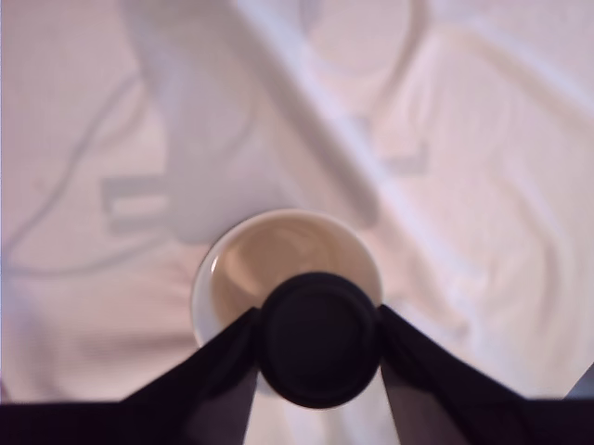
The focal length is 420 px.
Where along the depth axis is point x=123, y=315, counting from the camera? I'd estimate 226 millimetres.
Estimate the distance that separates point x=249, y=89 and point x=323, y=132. I'd say 46 millimetres.
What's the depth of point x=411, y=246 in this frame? Maybe 245 millimetres.
